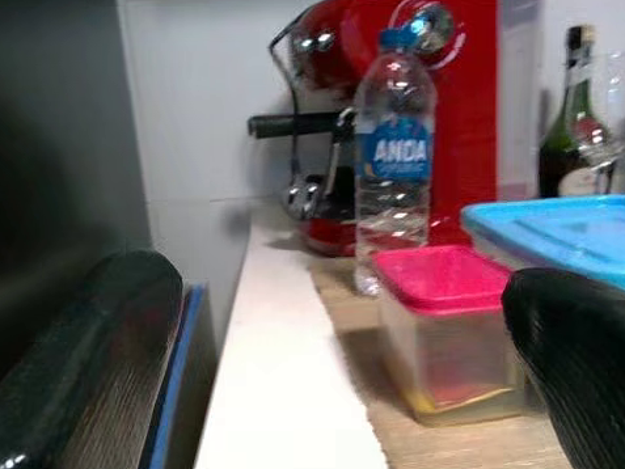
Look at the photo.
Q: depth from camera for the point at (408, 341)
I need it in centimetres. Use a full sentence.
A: The point at (408, 341) appears at a camera distance of 25.9 centimetres.
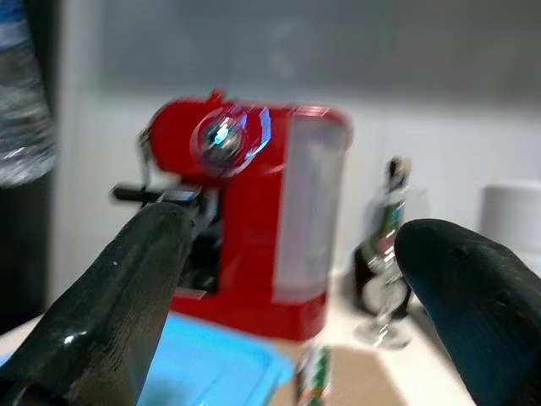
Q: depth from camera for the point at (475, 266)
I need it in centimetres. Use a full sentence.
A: The point at (475, 266) appears at a camera distance of 7.0 centimetres.
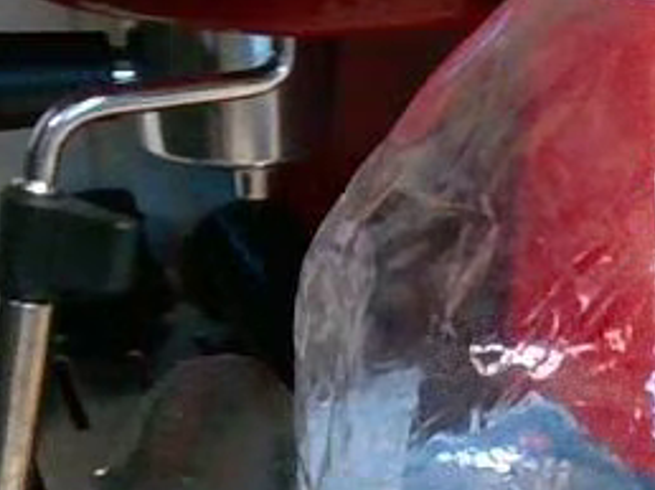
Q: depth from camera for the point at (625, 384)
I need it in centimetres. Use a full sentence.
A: The point at (625, 384) appears at a camera distance of 7.5 centimetres.
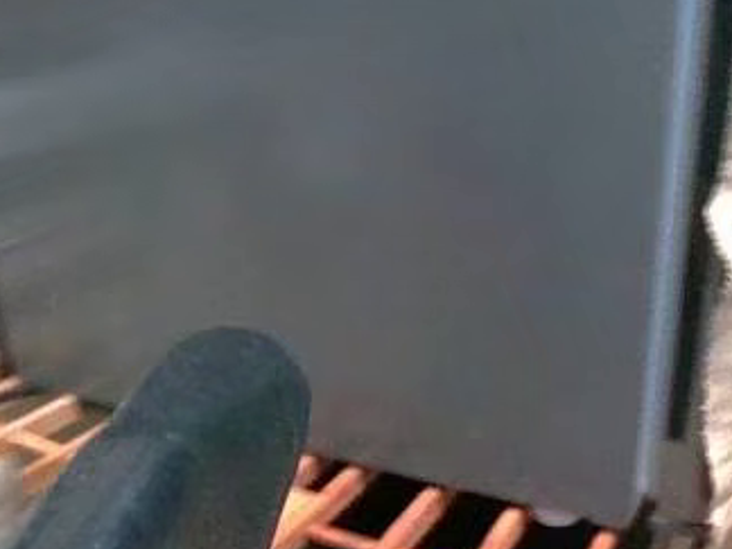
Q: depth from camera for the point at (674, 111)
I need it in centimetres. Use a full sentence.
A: The point at (674, 111) appears at a camera distance of 33.0 centimetres.
